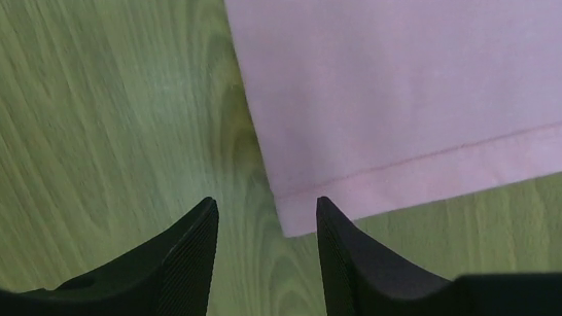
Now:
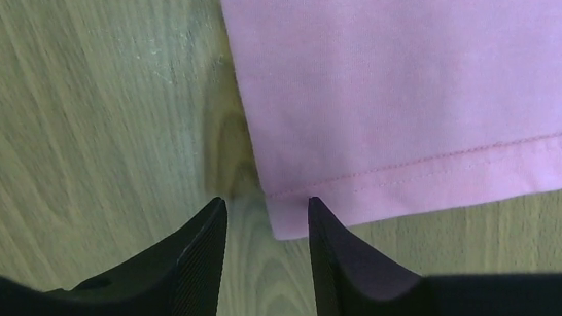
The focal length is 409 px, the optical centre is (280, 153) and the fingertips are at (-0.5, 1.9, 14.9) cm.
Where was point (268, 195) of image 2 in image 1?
[277, 198]
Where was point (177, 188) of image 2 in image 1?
[199, 196]
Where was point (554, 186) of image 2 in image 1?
[518, 179]
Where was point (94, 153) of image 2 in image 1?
[130, 169]
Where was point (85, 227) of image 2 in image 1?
[121, 236]
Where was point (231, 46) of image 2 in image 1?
[242, 75]
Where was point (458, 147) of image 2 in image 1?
[432, 149]
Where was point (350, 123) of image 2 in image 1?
[340, 133]
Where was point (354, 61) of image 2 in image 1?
[339, 83]
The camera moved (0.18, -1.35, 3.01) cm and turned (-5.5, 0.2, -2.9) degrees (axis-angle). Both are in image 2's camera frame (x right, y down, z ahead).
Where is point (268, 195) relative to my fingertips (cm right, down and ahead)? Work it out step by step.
Same point in image 1: (277, 198)
Lens distortion: small
Without the rotation = (277, 198) rotated by (5.5, -0.2, 2.9) degrees = (274, 158)
Shift in y = 158 - 195 = -37 px
Pixels from centre = 158 - 153 = 5 px
Depth = (focal length * move down - pixels from centre * move ahead) / shift = (409 * (-1.35) - 5 * 3.01) / (-37) = (-552.15 - 15.05) / (-37) = -567.2 / (-37) = 15.3 cm
Right of the camera = (x - centre x) * depth / focal length = (268 - 280) * 15.3 / 409 = -0.4 cm
Down from the camera = (y - centre y) * depth / focal length = (195 - 153) * 15.3 / 409 = 1.6 cm
From the fingertips = (right, down, depth) - fingertips = (-0.4, 1.6, 15.3) - (-0.5, 1.9, 14.9) = (0.1, -0.3, 0.4) cm
If I closed now, would that point be between the fingertips? maybe
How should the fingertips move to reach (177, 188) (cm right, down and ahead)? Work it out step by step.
Same point in image 1: (199, 196)
Lens distortion: small
Without the rotation = (199, 196) rotated by (5.5, -0.2, 2.9) degrees = (197, 152)
Shift in y = 152 - 188 = -36 px
Pixels from centre = 152 - 153 = -1 px
Depth = (focal length * move down - pixels from centre * move ahead) / shift = (409 * (-1.35) - (-1) * 3.01) / (-36) = (-552.15 - (-3.01)) / (-36) = -549.14 / (-36) = 15.3 cm
Right of the camera = (x - centre x) * depth / focal length = (177 - 280) * 15.3 / 409 = -3.9 cm
Down from the camera = (y - centre y) * depth / focal length = (188 - 153) * 15.3 / 409 = 1.3 cm
From the fingertips = (right, down, depth) - fingertips = (-3.9, 1.3, 15.3) - (-0.5, 1.9, 14.9) = (-3.4, -0.6, 0.4) cm
If I closed now, would that point be between the fingertips? maybe
